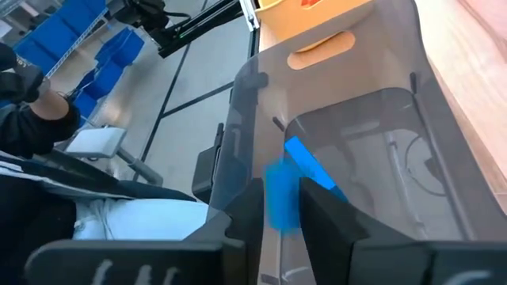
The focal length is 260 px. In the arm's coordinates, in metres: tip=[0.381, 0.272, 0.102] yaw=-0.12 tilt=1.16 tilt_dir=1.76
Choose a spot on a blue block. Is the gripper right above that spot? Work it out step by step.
Blue block: at (279, 197)
Going straight down, the gripper lands at: (355, 249)
Offset right in the picture: about 0.004 m
Offset up in the picture: about -0.009 m, ignoring height (the point only appears above the landing spot because of the viewpoint)
Picture right, in the arm's axes = (cos(yaw), sin(yaw)) = (cos(-0.12), sin(-0.12)) = (0.993, -0.120)
Picture up, in the arm's axes = (-sin(yaw), cos(yaw)) = (0.120, 0.993)
Move = offset right * picture right + offset up * picture up = 0.004 * (0.993, -0.120) + (-0.009) * (0.120, 0.993) = (0.003, -0.009) m
Target = tip + move = (0.381, 0.272) + (0.003, -0.009) = (0.384, 0.263) m
Length of the move = sqrt(0.003^2 + (-0.009)^2) = 0.009 m
Lined up (within 0.02 m)? 0.009 < 0.02, so yes
